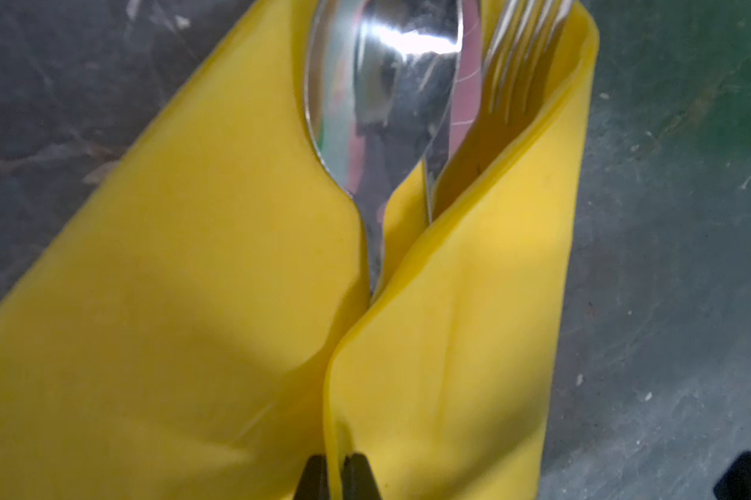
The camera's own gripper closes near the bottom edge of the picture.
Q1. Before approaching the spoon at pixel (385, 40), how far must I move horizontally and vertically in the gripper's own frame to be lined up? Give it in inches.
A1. right: 0.4, up: 3.4

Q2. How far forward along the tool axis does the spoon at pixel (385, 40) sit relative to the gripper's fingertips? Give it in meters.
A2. 0.022

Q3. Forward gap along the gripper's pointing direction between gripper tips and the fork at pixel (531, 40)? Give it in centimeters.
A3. 4.9

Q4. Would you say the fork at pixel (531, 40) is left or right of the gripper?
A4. right

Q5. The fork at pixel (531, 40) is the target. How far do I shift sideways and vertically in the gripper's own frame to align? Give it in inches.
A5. right: 2.0, up: 3.4

